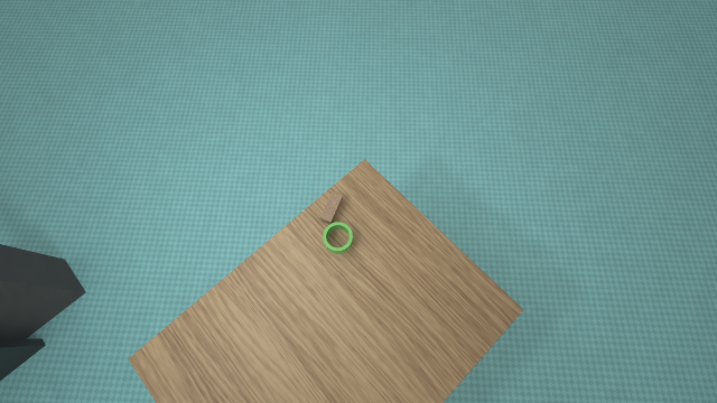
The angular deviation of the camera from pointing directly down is 20 degrees.
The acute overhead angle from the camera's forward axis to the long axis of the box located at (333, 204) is 23 degrees.
